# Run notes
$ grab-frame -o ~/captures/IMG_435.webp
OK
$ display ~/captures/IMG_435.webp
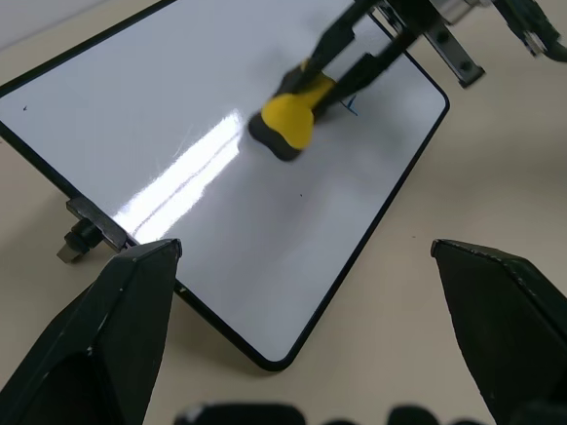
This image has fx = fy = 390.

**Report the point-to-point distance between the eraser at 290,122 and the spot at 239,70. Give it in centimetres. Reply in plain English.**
Measured in 3D, the distance from the eraser at 290,122 to the spot at 239,70 is 5.5 centimetres.

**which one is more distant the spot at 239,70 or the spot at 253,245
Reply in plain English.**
Out of the spot at 239,70 and the spot at 253,245, the one further from the camera is the spot at 239,70.

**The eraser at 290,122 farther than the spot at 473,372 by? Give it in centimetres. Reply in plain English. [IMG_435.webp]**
The depth of the eraser at 290,122 exceeds that of the spot at 473,372 by 14.7 centimetres.

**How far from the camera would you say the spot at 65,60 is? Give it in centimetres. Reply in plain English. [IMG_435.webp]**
The spot at 65,60 sits 20.1 centimetres from the camera.

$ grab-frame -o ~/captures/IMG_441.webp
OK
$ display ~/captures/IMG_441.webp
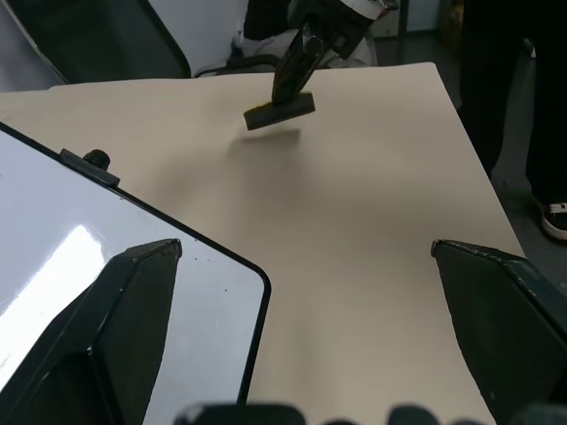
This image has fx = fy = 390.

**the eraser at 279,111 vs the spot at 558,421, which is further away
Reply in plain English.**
Out of the eraser at 279,111 and the spot at 558,421, the one further from the camera is the eraser at 279,111.

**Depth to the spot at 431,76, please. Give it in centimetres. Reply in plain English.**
The camera depth at the spot at 431,76 is 49.5 centimetres.

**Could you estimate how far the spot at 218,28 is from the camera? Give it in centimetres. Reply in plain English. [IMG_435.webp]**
The depth of the spot at 218,28 is 25.5 centimetres.

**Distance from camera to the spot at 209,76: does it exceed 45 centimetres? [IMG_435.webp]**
no

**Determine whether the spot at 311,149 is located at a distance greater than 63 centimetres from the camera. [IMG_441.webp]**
no

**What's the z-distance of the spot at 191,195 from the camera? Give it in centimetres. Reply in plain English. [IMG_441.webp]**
The camera depth at the spot at 191,195 is 34.5 centimetres.

